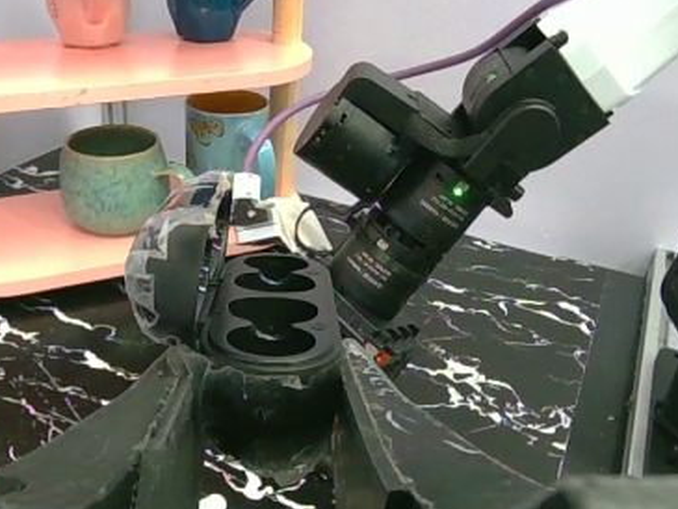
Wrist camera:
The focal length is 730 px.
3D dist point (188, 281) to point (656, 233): 79.5 cm
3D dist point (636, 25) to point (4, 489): 40.4 cm
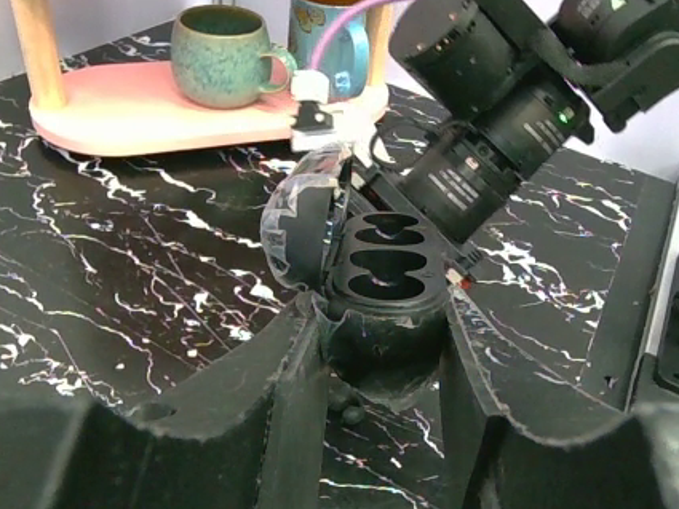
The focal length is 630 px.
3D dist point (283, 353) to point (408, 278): 3.6 cm
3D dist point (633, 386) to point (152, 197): 45.5 cm
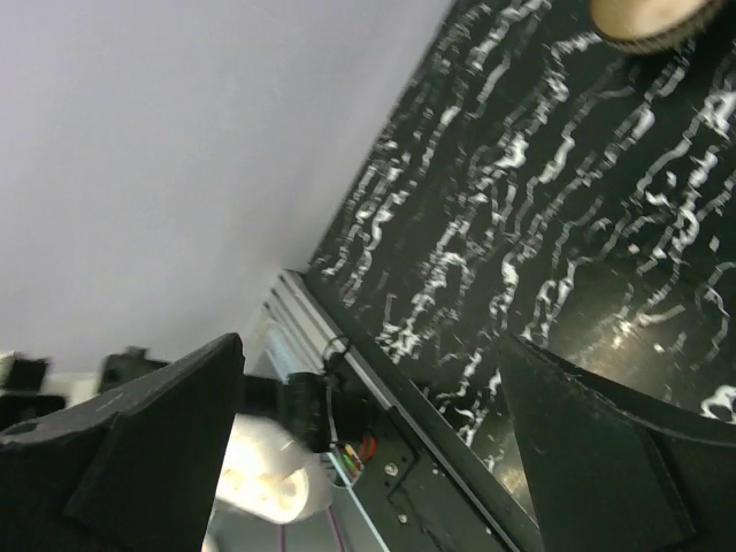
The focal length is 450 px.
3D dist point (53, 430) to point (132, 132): 58.2 cm
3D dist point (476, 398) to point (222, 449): 39.8 cm
